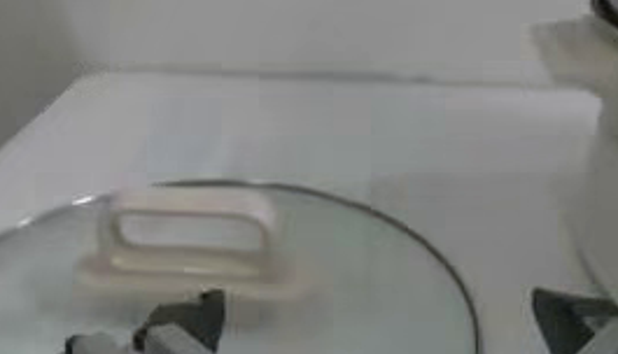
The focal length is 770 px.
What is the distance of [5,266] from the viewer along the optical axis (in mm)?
438

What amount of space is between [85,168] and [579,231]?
335 mm

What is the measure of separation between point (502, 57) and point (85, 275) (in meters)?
0.45

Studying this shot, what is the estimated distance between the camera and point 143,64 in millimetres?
733

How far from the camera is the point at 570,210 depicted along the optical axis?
1.623 ft

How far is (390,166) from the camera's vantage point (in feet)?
1.82

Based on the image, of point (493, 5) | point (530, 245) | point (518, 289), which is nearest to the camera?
point (518, 289)

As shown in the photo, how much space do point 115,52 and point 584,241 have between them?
479mm

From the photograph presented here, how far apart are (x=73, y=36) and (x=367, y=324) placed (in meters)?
0.47

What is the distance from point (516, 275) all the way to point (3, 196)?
32.9 cm

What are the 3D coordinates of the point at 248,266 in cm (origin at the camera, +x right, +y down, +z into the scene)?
(-2.9, 4.2, 37.4)

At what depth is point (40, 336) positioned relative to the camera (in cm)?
38.5

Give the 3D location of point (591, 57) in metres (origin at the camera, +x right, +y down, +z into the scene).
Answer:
(0.134, -0.057, 0.356)

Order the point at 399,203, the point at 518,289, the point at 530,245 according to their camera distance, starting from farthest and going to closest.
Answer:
the point at 399,203 → the point at 530,245 → the point at 518,289

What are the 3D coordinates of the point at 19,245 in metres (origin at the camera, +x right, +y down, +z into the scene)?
(-0.167, 0.039, 0.455)

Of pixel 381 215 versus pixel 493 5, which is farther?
pixel 493 5

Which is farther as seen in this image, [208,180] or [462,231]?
[208,180]

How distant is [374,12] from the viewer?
689 millimetres

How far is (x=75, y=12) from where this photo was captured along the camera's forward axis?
717 mm

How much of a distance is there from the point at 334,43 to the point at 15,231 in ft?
1.14

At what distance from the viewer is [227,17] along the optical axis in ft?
2.31

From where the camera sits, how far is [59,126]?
0.61m
